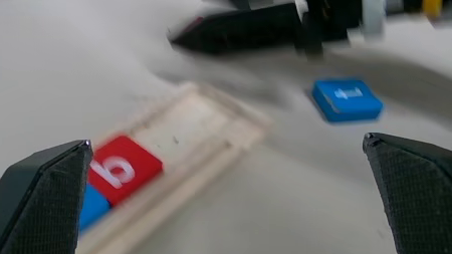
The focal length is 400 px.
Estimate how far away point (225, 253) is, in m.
0.15
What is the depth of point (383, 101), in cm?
23.5
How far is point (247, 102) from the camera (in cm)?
22.9
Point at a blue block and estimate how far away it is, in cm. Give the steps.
Location: (346, 100)
Opposite edges: (315, 100), (380, 100)
Size in the image = 380 - 315 = 65 px
Actual size ≈ 3.5 cm
Distance from the camera = focal length · actual size / size in the image = 400 · 3.5 / 65 = 21.5 cm
